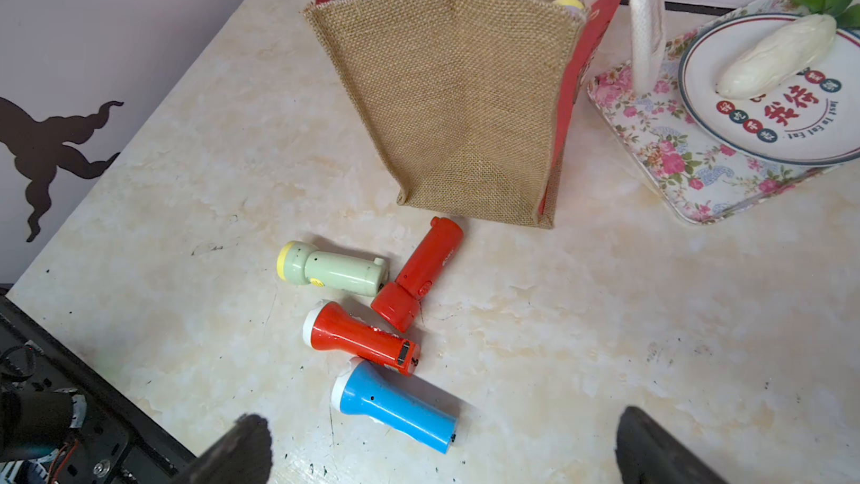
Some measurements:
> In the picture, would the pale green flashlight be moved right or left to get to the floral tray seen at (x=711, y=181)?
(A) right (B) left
(A)
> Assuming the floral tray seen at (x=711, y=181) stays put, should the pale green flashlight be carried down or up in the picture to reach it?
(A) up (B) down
(A)
